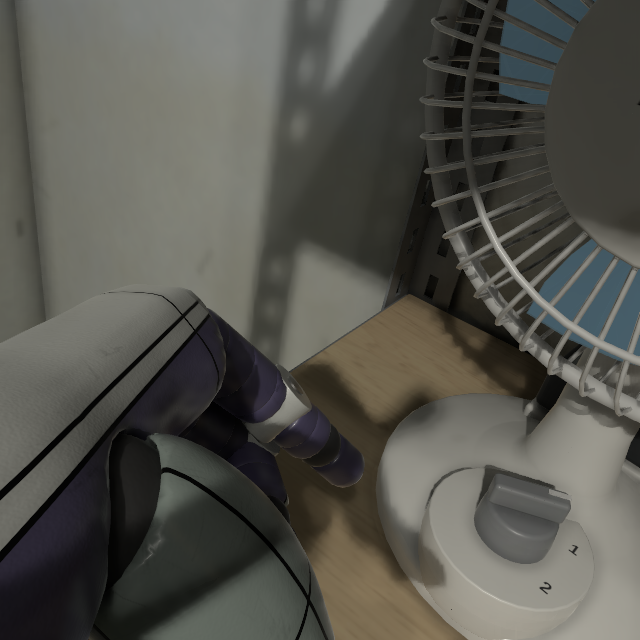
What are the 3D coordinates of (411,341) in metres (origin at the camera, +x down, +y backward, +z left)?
(0.015, -0.424, -0.065)

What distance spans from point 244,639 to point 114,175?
0.668 meters

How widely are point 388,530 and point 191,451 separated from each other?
8.34 inches

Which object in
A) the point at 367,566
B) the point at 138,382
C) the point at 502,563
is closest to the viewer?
the point at 138,382

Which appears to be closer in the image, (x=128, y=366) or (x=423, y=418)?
(x=128, y=366)

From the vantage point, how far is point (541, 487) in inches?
9.41

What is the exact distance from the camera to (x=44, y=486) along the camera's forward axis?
64 mm

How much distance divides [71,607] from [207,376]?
0.174ft

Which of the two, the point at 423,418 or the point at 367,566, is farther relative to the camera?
the point at 423,418

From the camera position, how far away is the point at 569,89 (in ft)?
0.510

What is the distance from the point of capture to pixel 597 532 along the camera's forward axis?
262 millimetres

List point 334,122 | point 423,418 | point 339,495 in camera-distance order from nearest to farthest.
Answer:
1. point 339,495
2. point 423,418
3. point 334,122

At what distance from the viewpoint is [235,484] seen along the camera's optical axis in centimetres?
8.6

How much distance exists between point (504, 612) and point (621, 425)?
0.088 metres

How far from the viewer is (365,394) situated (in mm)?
367

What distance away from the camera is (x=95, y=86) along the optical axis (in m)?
0.639

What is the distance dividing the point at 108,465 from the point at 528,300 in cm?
39.9

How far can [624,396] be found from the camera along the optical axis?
0.214 m

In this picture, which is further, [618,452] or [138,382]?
[618,452]

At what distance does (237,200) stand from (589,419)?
0.406 meters

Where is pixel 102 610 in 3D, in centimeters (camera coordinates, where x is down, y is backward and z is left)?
(3.6, -7.5, 2.7)

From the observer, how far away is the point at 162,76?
22.59 inches

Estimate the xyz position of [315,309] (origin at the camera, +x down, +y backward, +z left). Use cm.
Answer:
(-1.0, -56.3, 0.4)
